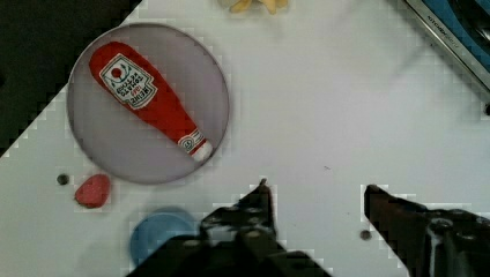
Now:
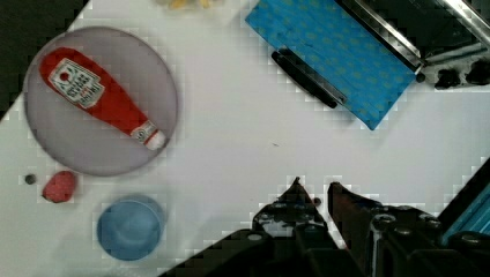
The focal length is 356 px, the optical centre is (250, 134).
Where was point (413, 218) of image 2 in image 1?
on the gripper
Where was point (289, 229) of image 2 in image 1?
on the gripper
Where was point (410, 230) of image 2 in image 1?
on the gripper
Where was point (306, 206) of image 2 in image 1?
on the gripper
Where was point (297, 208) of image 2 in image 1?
on the gripper
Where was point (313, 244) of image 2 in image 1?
on the gripper
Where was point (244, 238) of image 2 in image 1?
on the gripper
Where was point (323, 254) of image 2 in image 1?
on the gripper
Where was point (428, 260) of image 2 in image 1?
on the gripper
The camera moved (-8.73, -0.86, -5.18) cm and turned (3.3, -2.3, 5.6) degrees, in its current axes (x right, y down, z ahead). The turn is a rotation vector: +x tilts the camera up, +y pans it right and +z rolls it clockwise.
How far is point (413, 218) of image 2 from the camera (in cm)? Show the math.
Same point in image 1: it moves with the camera, so can't triangulate
Estimated depth ≈ 13.0 cm
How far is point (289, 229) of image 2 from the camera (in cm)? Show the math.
Same point in image 1: it moves with the camera, so can't triangulate
Estimated depth ≈ 11.7 cm
